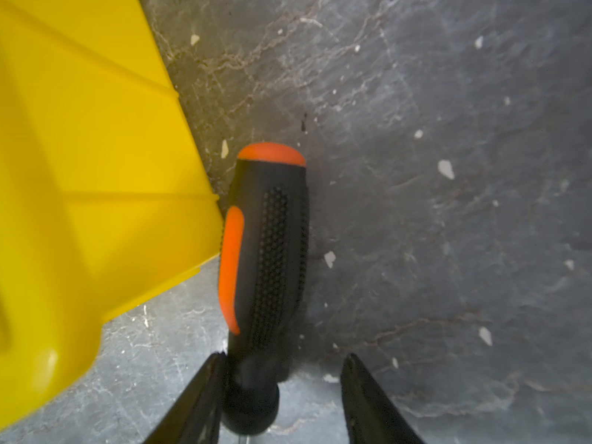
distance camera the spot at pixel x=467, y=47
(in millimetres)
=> 83 mm
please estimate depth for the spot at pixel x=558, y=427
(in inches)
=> 3.5 in
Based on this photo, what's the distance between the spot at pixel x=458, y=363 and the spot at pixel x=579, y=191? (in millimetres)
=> 65 mm
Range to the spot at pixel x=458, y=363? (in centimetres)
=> 9.3 cm
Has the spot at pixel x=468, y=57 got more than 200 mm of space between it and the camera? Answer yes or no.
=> no
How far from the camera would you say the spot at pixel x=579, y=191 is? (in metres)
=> 0.080 m
